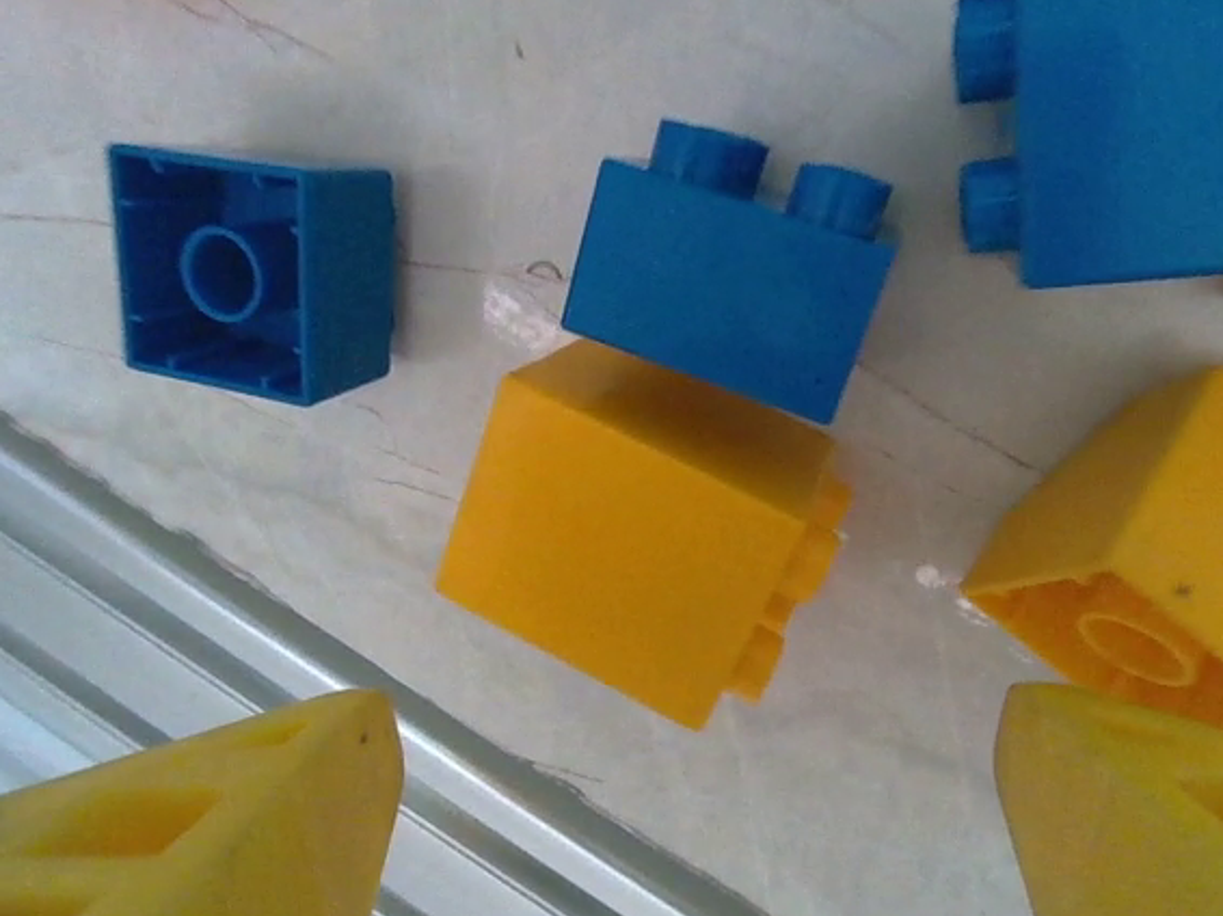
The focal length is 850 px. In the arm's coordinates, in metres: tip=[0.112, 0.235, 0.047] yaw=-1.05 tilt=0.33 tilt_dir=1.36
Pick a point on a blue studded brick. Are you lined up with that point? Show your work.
Blue studded brick: pixel (724, 303)
Where the gripper would land: (713, 687)
Error right in the picture ≈ 0.002 m
Error up in the picture ≈ 0.046 m
Picture right, in the arm's axes = (cos(yaw), sin(yaw)) = (cos(-1.05), sin(-1.05)) = (0.498, -0.867)
Picture up, in the arm's axes = (-sin(yaw), cos(yaw)) = (0.867, 0.498)
Move = error right * picture right + error up * picture up = 0.002 * (0.498, -0.867) + 0.046 * (0.867, 0.498) = (0.041, 0.021) m
New position = tip + move = (0.112, 0.235) + (0.041, 0.021) = (0.153, 0.256) m
Length of the move = sqrt(0.041^2 + 0.021^2) = 0.046 m
Lined up (within 0.02 m)? 0.046 >= 0.02, so no
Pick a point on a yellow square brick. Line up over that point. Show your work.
Yellow square brick: pixel (638, 526)
Where the gripper would land: (713, 687)
Error right in the picture ≈ -0.008 m
Error up in the picture ≈ 0.020 m
Picture right, in the arm's axes = (cos(yaw), sin(yaw)) = (cos(-1.05), sin(-1.05)) = (0.498, -0.867)
Picture up, in the arm's axes = (-sin(yaw), cos(yaw)) = (0.867, 0.498)
Move = error right * picture right + error up * picture up = -0.008 * (0.498, -0.867) + 0.020 * (0.867, 0.498) = (0.013, 0.017) m
New position = tip + move = (0.112, 0.235) + (0.013, 0.017) = (0.125, 0.252) m
Length of the move = sqrt(0.013^2 + 0.017^2) = 0.021 m
Lined up before the move (within 0.02 m)? 0.021 >= 0.02, so no
